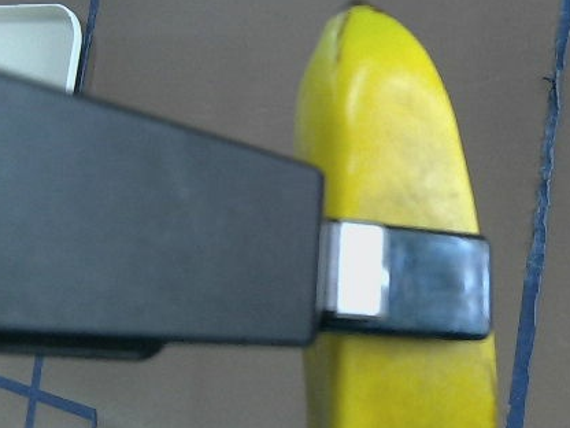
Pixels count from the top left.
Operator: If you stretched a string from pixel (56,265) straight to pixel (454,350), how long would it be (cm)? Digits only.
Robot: 8.0
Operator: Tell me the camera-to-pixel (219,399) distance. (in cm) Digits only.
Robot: 47.7
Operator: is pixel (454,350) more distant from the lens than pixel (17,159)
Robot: Yep
